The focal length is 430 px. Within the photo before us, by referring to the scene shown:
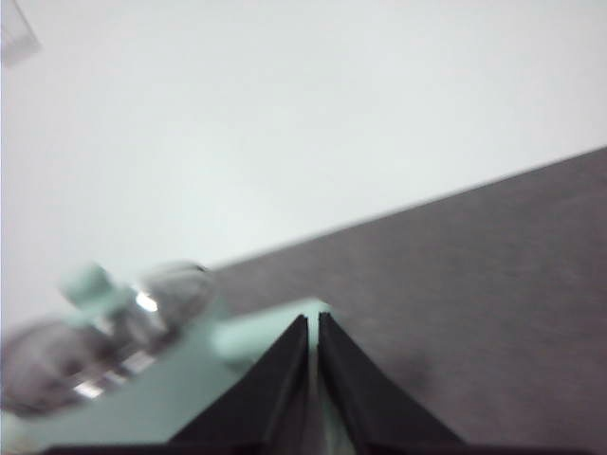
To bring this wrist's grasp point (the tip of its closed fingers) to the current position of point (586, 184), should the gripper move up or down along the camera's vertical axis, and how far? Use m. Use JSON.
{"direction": "up", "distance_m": 0.085}

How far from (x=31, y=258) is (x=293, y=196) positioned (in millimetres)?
593

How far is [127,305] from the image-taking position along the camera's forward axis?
0.31 m

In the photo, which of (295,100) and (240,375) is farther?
(295,100)

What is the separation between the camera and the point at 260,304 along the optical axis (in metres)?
0.61

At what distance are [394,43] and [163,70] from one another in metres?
0.38

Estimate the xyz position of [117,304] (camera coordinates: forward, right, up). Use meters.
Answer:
(0.300, -0.136, -0.055)

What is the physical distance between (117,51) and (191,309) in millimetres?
611

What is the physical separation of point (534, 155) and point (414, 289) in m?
0.35

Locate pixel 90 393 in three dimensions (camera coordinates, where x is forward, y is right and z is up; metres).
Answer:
(0.246, -0.126, -0.096)

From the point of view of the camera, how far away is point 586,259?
418 millimetres

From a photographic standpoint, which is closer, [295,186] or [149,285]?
[149,285]

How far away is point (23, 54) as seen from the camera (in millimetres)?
747

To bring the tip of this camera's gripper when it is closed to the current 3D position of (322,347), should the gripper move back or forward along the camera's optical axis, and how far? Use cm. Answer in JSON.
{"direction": "back", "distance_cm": 2.0}

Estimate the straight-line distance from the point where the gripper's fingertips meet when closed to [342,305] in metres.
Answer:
0.40

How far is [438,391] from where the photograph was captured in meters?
0.34

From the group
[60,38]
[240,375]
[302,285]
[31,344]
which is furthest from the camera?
[60,38]

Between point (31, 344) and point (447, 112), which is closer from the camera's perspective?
point (31, 344)

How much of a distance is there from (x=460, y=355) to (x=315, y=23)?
0.53 metres

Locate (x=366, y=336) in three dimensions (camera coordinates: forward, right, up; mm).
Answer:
(438, 57, -114)

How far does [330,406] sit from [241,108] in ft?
2.22

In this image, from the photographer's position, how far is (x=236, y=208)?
31.07 inches

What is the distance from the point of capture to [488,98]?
0.65 metres

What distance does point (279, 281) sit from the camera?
2.171 ft

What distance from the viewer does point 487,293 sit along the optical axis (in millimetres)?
428

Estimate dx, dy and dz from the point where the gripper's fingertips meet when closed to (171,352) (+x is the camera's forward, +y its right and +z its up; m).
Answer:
(0.143, -0.088, -0.049)

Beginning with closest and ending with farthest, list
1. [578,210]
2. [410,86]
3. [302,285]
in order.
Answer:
[578,210] < [302,285] < [410,86]
